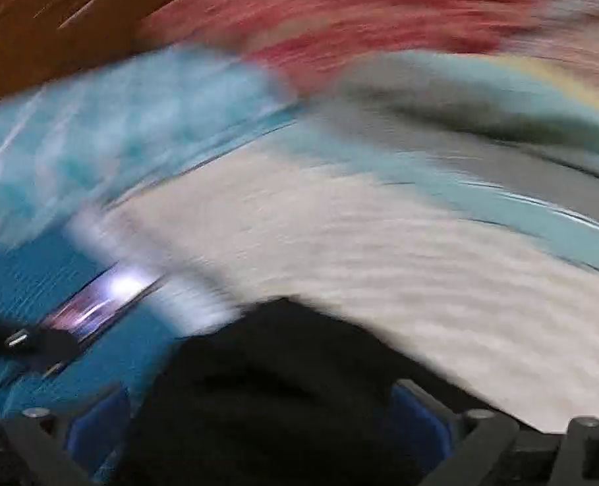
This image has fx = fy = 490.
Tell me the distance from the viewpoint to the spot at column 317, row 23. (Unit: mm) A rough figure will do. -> 885 mm
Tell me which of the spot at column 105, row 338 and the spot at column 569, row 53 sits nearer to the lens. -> the spot at column 105, row 338
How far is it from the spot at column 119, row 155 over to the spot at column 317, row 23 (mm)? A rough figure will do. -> 474 mm
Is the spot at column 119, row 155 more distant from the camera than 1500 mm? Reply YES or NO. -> NO
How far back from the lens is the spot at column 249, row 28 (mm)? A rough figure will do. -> 895 mm
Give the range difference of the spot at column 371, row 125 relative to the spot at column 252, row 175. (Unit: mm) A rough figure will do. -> 105 mm
